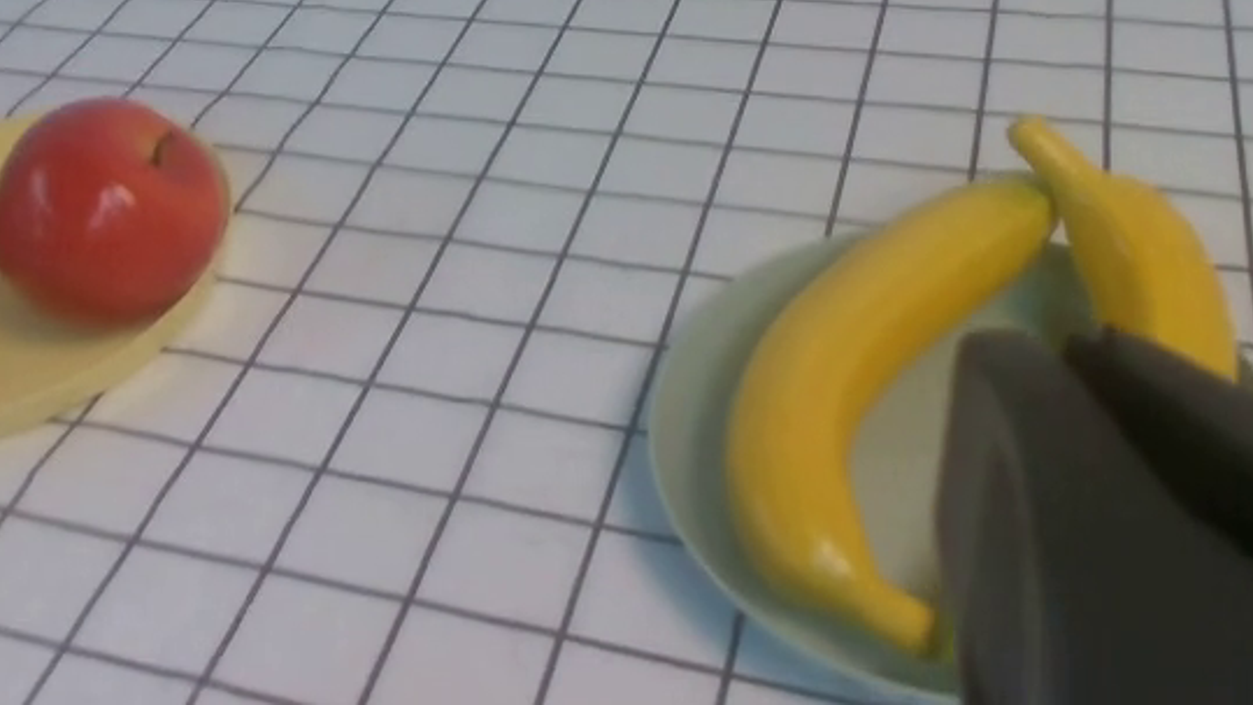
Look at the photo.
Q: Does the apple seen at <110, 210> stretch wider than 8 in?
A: nope
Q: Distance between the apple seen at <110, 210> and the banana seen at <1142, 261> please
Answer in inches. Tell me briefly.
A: approx 13.3 in
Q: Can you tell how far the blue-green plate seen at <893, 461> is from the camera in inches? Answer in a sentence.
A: That's 17.3 in.
